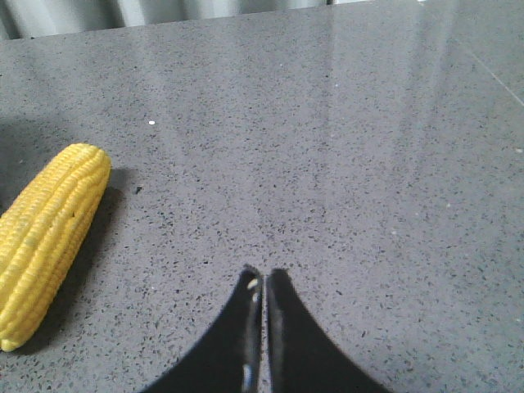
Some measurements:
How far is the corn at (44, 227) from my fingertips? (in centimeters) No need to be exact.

19 cm

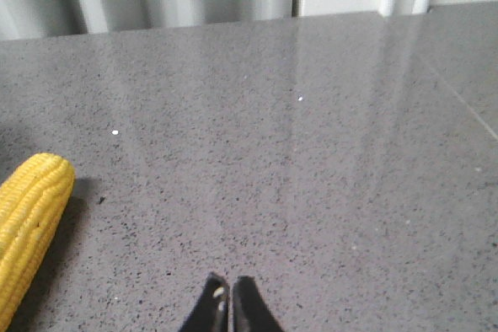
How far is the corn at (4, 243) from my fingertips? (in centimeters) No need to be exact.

19 cm

